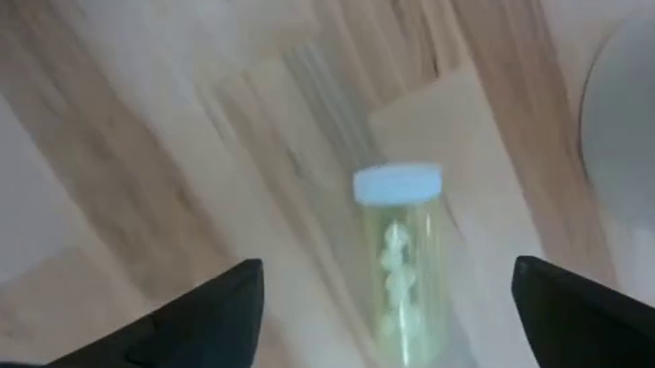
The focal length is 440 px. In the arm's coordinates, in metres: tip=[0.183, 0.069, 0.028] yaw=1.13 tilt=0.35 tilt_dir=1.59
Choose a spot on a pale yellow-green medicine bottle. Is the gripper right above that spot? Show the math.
Pale yellow-green medicine bottle: pixel (402, 286)
Going straight down, the gripper lands at: (342, 236)
Offset right in the picture ≈ 0.022 m
Offset up in the picture ≈ -0.021 m
Picture right, in the arm's axes = (cos(yaw), sin(yaw)) = (cos(1.13), sin(1.13)) = (0.427, 0.904)
Picture up, in the arm's axes = (-sin(yaw), cos(yaw)) = (-0.904, 0.427)
Move = offset right × picture right + offset up × picture up = 0.022 × (0.427, 0.904) + (-0.021) × (-0.904, 0.427) = (0.028, 0.011) m
Target = tip + move = (0.183, 0.069) + (0.028, 0.011) = (0.211, 0.080) m
Distance to move = √(0.028² + 0.011²) = 0.030 m
Lined up (within 0.02 m)? 0.030 ≥ 0.02, so no
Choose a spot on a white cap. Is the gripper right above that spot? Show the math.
White cap: pixel (398, 184)
Going straight down, the gripper lands at: (342, 236)
Offset right in the picture ≈ 0.017 m
Offset up in the picture ≈ 0.017 m
Picture right, in the arm's axes = (cos(yaw), sin(yaw)) = (cos(1.13), sin(1.13)) = (0.427, 0.904)
Picture up, in the arm's axes = (-sin(yaw), cos(yaw)) = (-0.904, 0.427)
Move = offset right × picture right + offset up × picture up = 0.017 × (0.427, 0.904) + 0.017 × (-0.904, 0.427) = (-0.008, 0.023) m
Target = tip + move = (0.183, 0.069) + (-0.008, 0.023) = (0.175, 0.092) m
Distance to move = √((-0.008)² + 0.023²) = 0.024 m
Lined up (within 0.02 m)? 0.024 ≥ 0.02, so no
